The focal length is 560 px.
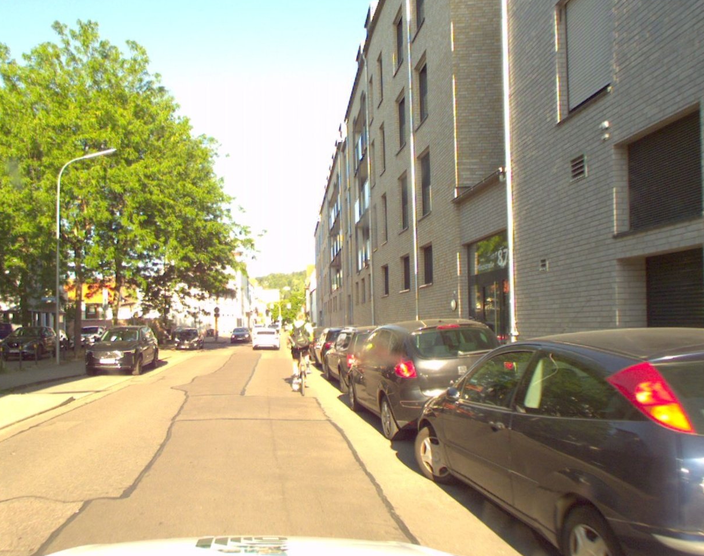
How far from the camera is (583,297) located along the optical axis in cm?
985

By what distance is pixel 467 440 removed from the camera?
478 cm

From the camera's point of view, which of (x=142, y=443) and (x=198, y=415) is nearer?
(x=142, y=443)

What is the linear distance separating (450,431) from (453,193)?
11.4 m

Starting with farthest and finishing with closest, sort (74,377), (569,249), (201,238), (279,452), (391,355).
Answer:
(201,238), (74,377), (569,249), (391,355), (279,452)

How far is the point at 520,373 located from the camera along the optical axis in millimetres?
4190

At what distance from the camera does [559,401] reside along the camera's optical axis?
3964 mm

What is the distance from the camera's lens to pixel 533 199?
1160cm

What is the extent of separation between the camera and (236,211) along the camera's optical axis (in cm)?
3209

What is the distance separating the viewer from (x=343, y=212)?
4036cm

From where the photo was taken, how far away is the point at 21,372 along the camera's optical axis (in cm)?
1729

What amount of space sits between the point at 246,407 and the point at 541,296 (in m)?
5.77

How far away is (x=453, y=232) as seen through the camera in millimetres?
15782

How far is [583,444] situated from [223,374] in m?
15.3

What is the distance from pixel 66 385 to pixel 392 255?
13.1m

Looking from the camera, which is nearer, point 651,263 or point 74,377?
point 651,263

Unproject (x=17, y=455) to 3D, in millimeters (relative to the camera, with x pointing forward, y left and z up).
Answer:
(6218, 4216, -2199)

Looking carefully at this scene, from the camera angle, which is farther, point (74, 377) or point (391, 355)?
point (74, 377)

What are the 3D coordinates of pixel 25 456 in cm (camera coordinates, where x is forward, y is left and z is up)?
(618, 407, -220)

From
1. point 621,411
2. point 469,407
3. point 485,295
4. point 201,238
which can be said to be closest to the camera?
point 621,411

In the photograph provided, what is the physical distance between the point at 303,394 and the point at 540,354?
841 centimetres

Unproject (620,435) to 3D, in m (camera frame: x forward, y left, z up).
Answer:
(3.11, -1.29, -0.79)

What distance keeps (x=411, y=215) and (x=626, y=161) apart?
10.9 metres
